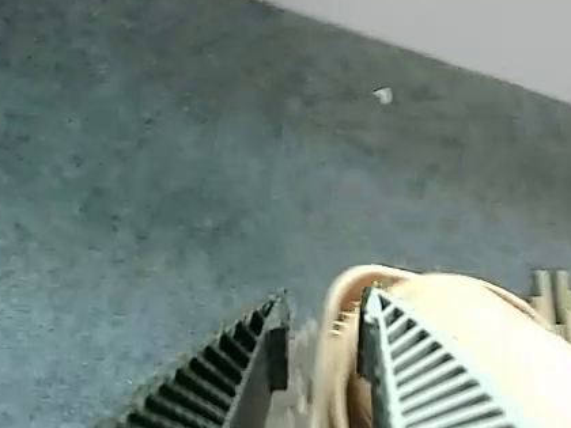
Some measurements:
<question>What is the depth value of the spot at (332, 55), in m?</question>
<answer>0.419 m</answer>
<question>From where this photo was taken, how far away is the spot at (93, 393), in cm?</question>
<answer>30.9 cm</answer>
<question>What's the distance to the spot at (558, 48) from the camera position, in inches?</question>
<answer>16.6 in</answer>
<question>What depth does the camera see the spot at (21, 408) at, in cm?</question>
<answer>30.0 cm</answer>
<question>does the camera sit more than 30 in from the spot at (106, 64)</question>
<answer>no</answer>
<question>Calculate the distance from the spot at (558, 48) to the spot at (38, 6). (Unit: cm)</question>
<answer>34.3 cm</answer>
